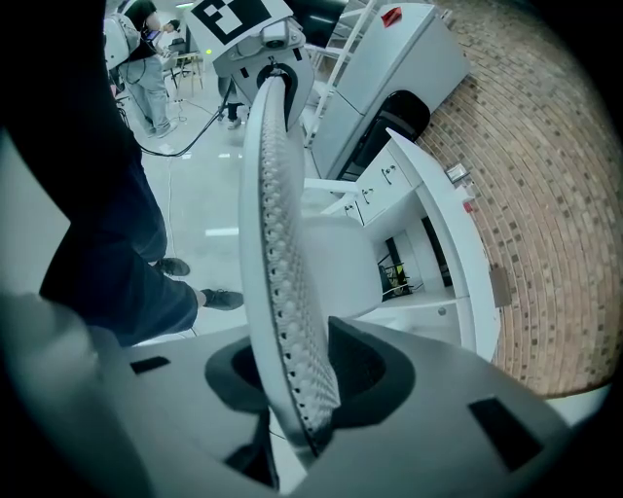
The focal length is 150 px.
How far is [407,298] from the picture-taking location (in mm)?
816

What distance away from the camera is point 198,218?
800 mm

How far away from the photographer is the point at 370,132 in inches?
30.92

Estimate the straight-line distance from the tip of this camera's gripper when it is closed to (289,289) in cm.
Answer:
5.7

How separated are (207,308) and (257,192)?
85.1cm

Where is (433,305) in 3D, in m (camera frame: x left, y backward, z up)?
(-0.513, -0.479, -0.246)

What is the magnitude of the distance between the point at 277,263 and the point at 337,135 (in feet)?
4.09

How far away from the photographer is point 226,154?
1058 millimetres

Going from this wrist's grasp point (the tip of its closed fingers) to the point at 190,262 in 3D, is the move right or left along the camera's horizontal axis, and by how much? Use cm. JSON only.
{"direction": "left", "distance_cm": 67.6}

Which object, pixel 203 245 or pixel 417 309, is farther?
pixel 417 309

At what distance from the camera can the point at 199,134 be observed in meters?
1.04

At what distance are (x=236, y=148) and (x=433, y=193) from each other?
1508mm

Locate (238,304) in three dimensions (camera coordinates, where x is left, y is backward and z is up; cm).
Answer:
(37.4, -70.1, -30.7)

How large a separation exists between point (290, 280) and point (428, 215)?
2.287 ft

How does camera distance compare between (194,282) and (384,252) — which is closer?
(194,282)

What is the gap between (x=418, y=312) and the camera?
927 millimetres

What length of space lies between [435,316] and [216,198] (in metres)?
1.74

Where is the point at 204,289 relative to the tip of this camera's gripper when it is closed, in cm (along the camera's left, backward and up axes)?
(56.4, -57.6, -17.9)

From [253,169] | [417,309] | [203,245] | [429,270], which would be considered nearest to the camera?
[253,169]

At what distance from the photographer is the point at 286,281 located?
6.2 cm

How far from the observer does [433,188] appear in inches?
18.91

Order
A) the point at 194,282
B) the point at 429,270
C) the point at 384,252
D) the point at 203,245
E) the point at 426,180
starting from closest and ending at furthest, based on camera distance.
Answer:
1. the point at 426,180
2. the point at 194,282
3. the point at 203,245
4. the point at 429,270
5. the point at 384,252

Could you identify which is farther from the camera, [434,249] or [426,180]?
[434,249]

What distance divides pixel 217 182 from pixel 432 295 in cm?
158.9

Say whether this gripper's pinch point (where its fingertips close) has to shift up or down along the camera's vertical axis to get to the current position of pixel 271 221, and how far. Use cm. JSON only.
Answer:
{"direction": "up", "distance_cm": 6.6}

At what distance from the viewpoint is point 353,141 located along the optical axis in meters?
0.89

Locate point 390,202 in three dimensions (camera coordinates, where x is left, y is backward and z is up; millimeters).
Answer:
(-417, -686, 228)
